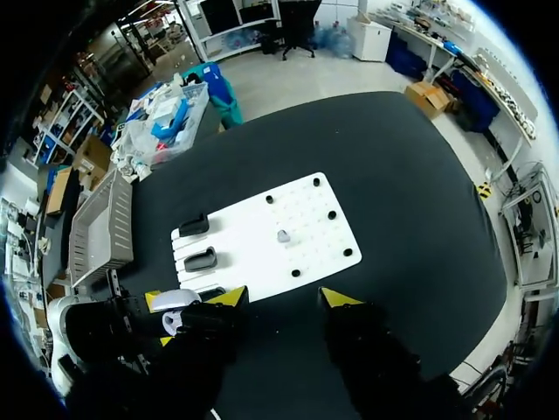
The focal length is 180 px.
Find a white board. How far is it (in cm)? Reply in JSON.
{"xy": [262, 262], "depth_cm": 26.9}
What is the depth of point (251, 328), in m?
0.247
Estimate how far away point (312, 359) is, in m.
0.221
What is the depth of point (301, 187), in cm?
29.7
